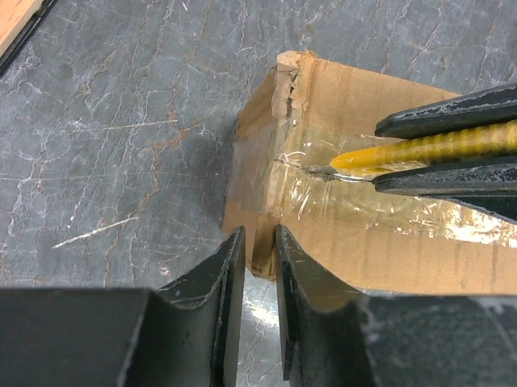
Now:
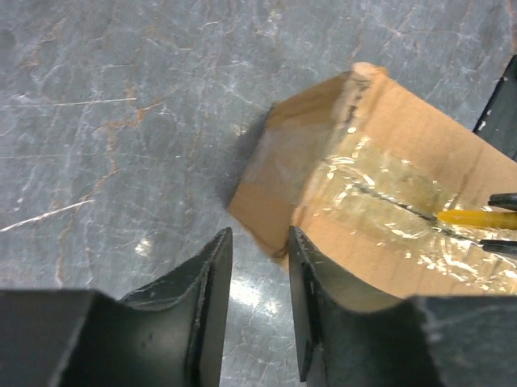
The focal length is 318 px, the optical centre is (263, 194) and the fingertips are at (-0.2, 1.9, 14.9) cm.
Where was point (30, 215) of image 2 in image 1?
[80, 232]
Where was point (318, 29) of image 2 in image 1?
[347, 49]
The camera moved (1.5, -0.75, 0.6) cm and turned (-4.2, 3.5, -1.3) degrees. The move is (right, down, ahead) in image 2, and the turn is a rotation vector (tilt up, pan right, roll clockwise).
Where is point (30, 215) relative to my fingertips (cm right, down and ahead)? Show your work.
Match in image 1: (80, 232)
Lens distortion: small
Without the rotation = (80, 232) rotated by (4.2, -3.5, 1.3) degrees = (54, 205)
Shift in x = 54 − 30 = 24 px
Pixels from centre = 54 − 263 = -209 px
Depth = (focal length × move right − pixels from centre × move ahead) / shift = (318 × 1.5 − (-209) × 0.6) / 24 = (477 − (-125.4)) / 24 = 602.4 / 24 = 25.1 cm
Right of the camera ≈ -18.6 cm
Down from the camera ≈ 1.7 cm
Offset = (right, down, depth) − fingertips = (-18.6, 1.7, 25.1) − (-0.2, 1.9, 14.9) = (-18.4, -0.2, 10.2) cm
Is that point where the fingertips would close? no
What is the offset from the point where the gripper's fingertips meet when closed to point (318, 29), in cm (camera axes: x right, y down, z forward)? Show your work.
Match in image 1: (347, 49)
Lens distortion: small
Without the rotation = (347, 49) rotated by (4.2, -3.5, 1.3) degrees = (333, 24)
Shift in x = 333 − 318 = 15 px
Pixels from centre = 333 − 263 = 70 px
Depth = (focal length × move right − pixels from centre × move ahead) / shift = (318 × 1.5 − 70 × 0.6) / 15 = (477 − 42) / 15 = 435 / 15 = 29.0 cm
Right of the camera ≈ 5.1 cm
Down from the camera ≈ -15.3 cm
Offset = (right, down, depth) − fingertips = (5.1, -15.3, 29.0) − (-0.2, 1.9, 14.9) = (5.3, -17.2, 14.1) cm
Is that point where the fingertips would close? no
